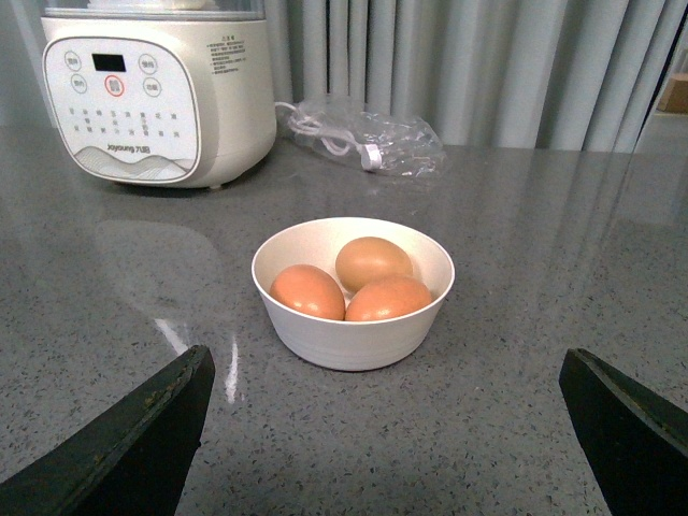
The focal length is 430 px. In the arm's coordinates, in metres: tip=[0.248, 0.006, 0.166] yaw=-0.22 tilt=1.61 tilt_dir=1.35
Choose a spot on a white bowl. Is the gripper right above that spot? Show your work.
White bowl: pixel (335, 344)
Where the gripper would land: below the picture
Gap right in the picture ≈ -0.014 m
Gap up in the picture ≈ 0.094 m
Picture right, in the arm's axes = (cos(yaw), sin(yaw)) = (cos(-0.22), sin(-0.22)) = (0.976, -0.218)
Picture up, in the arm's axes = (-sin(yaw), cos(yaw)) = (0.218, 0.976)
Move = gap right × picture right + gap up × picture up = -0.014 × (0.976, -0.218) + 0.094 × (0.218, 0.976) = (0.007, 0.095) m
New position = tip + move = (0.248, 0.006) + (0.007, 0.095) = (0.255, 0.101) m
Length of the move = √(0.007² + 0.095²) = 0.095 m
Lined up (within 0.02 m)? 0.095 ≥ 0.02, so no
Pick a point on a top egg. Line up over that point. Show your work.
Top egg: pixel (369, 258)
Where the gripper would land: below the picture
Gap right in the picture ≈ 0.006 m
Gap up in the picture ≈ 0.163 m
Picture right, in the arm's axes = (cos(yaw), sin(yaw)) = (cos(-0.22), sin(-0.22)) = (0.976, -0.218)
Picture up, in the arm's axes = (-sin(yaw), cos(yaw)) = (0.218, 0.976)
Move = gap right × picture right + gap up × picture up = 0.006 × (0.976, -0.218) + 0.163 × (0.218, 0.976) = (0.041, 0.158) m
New position = tip + move = (0.248, 0.006) + (0.041, 0.158) = (0.289, 0.164) m
Length of the move = √(0.041² + 0.158²) = 0.163 m
Lined up before moving (within 0.02 m)? 0.163 ≥ 0.02, so no
